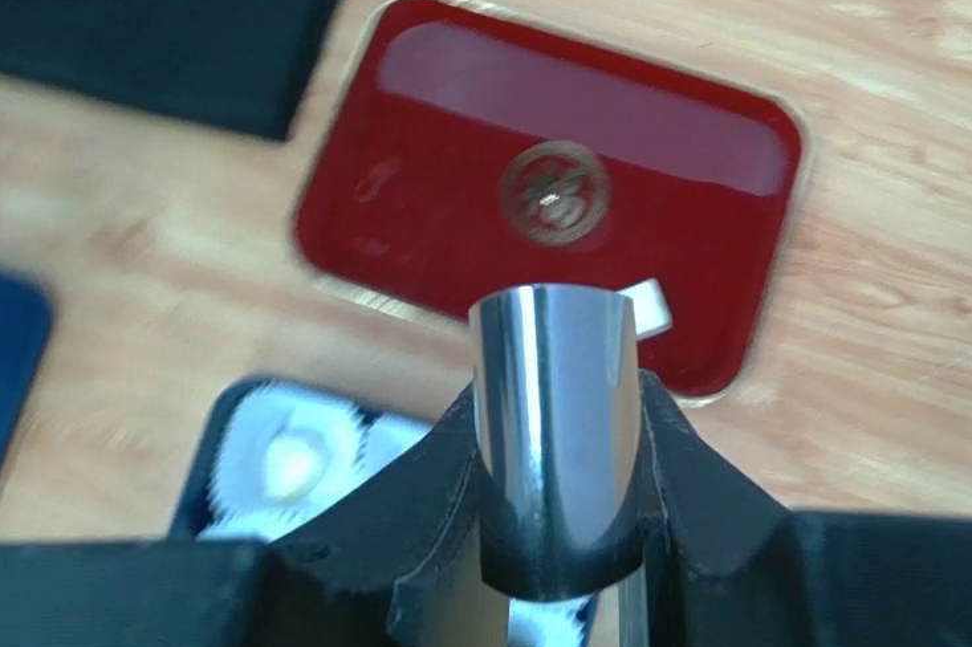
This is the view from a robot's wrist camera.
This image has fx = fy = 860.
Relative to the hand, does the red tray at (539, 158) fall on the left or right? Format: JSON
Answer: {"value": "left"}
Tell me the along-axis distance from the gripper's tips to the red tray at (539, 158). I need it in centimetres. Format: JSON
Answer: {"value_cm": 25.9}
